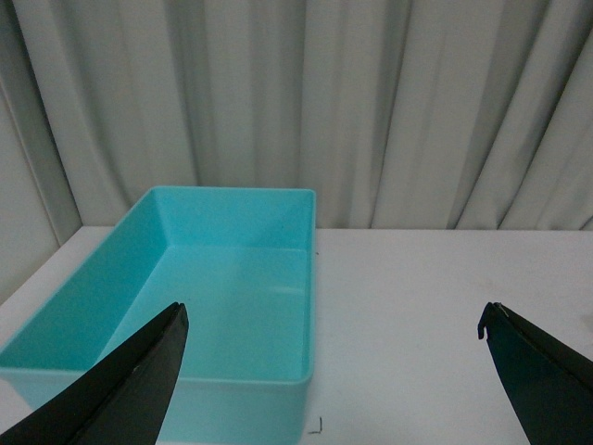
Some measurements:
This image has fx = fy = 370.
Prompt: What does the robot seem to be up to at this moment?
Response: It isn't clear, but the gripper is open with nothing held in it, perhaps before or after moving something to or from the container.

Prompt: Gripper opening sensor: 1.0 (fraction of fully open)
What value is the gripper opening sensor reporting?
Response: The gripper opening sensor reports 1.0, as a fraction of fully open.

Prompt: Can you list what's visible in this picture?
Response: I can see an open container, a pale tabletop, a light curtain-like backdrop and two dark gripper fingers.

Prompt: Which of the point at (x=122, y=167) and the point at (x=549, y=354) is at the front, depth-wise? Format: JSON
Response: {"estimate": "point at (x=549, y=354)"}

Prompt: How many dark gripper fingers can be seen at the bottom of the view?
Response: There are two dark gripper fingers.

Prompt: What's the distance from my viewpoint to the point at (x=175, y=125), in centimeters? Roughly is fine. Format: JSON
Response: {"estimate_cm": 49}

